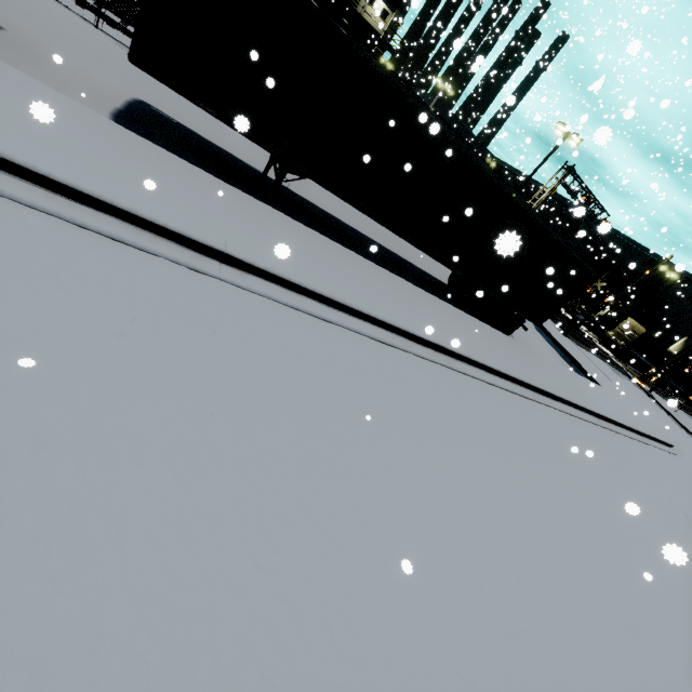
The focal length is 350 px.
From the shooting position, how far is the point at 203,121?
11.0 meters

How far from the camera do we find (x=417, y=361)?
23.6ft

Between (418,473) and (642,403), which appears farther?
(642,403)

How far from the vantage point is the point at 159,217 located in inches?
186

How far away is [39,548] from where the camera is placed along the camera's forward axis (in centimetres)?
206

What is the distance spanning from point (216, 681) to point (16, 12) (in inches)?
539

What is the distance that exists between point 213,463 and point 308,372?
6.41 ft

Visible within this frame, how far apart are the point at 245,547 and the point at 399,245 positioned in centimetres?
1423

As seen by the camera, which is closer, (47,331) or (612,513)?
(47,331)

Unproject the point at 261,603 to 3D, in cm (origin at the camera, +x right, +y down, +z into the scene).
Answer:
(-62, 189, 253)

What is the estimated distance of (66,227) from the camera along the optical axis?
13.1ft

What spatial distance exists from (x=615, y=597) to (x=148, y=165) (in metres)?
10.1

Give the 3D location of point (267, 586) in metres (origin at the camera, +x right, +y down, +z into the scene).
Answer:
(-0.60, 1.83, 2.63)

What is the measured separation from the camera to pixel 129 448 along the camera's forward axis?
275 centimetres

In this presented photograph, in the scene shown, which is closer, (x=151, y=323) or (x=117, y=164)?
(x=151, y=323)

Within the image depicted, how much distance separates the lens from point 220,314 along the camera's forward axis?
178 inches

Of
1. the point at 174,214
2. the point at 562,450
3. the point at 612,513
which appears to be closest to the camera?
the point at 174,214

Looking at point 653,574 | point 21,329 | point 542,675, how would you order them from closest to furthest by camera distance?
point 21,329 < point 542,675 < point 653,574

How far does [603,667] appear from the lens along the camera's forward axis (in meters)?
4.13

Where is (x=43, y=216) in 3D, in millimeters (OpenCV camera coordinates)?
(-3420, -1462, 3916)

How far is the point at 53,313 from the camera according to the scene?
10.4 feet

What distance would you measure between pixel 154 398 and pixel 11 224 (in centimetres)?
249

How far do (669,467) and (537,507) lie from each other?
14.4m
